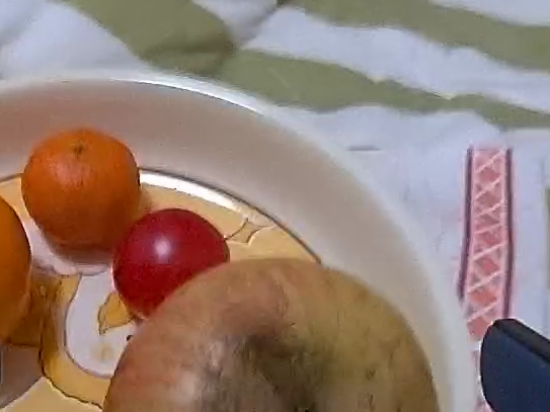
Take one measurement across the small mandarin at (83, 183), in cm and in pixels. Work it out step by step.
Real size ≈ 3.7 cm
Edge pixels: (46, 239), (115, 137)
Size in the image = √((115 - 46)² + (239 - 137)²) = 123 px
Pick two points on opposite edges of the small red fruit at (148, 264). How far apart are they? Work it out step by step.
Real size ≈ 3.2 cm
Edge pixels: (115, 287), (209, 222)
Size in the image = √((209 - 115)² + (287 - 222)²) = 114 px
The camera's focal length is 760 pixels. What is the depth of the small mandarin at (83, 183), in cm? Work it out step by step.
Depth = focal length · real size / size in the image = 760 · 3.7 / 123 = 22.9 cm
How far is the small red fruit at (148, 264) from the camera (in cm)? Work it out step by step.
Depth = focal length · real size / size in the image = 760 · 3.2 / 114 = 21.3 cm
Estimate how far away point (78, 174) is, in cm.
21.6
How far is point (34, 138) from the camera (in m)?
0.242
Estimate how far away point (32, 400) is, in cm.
19.5
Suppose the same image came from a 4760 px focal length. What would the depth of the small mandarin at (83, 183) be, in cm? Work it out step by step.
Depth = focal length · real size / size in the image = 4760 · 3.7 / 123 = 143.2 cm
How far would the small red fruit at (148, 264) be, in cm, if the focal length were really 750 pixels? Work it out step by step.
Depth = focal length · real size / size in the image = 750 · 3.2 / 114 = 21.1 cm
